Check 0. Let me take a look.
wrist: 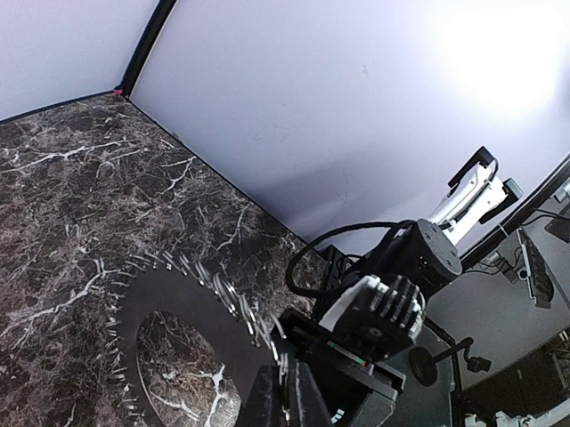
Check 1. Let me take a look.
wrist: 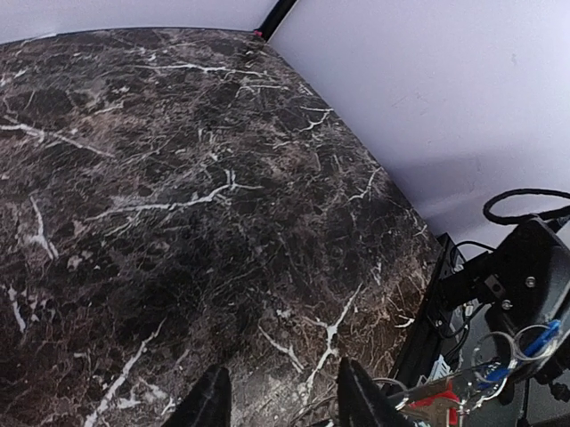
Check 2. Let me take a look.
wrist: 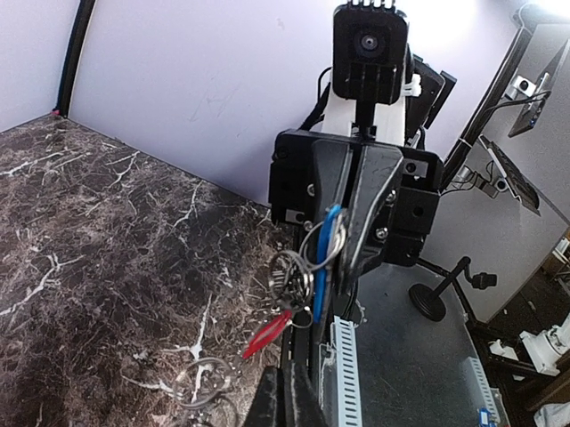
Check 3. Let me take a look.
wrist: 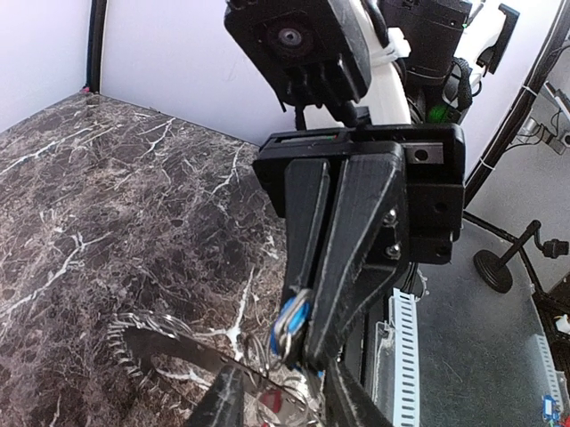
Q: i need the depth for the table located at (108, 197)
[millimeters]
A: That's 405 millimetres.
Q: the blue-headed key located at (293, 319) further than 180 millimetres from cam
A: No
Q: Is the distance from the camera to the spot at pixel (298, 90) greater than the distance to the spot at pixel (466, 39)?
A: No
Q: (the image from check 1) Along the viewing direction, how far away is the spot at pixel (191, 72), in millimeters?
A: It's about 460 millimetres away.
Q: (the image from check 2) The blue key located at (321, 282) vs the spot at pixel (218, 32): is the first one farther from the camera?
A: No
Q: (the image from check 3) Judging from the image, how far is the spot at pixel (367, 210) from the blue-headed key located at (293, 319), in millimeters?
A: Somewhere around 44 millimetres.
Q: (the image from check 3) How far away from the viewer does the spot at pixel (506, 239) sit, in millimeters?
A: I'd estimate 683 millimetres.
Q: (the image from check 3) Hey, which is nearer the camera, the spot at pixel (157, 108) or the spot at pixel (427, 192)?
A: Going with the spot at pixel (427, 192).
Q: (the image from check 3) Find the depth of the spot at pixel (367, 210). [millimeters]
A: Depth: 103 millimetres.
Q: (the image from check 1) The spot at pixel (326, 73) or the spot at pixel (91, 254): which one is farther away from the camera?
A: The spot at pixel (326, 73) is the farther one.
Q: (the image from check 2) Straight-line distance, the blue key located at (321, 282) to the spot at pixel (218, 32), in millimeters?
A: Estimated: 674 millimetres.
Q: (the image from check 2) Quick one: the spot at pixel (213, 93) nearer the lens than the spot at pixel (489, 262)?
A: Yes
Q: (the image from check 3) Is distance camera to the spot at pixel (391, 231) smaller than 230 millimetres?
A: Yes
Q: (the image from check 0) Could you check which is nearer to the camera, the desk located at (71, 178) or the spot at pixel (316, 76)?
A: The desk located at (71, 178), by the look of it.
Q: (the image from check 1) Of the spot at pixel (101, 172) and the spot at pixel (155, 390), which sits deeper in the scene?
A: Probably the spot at pixel (101, 172).
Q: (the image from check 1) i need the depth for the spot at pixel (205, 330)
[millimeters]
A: About 269 millimetres.
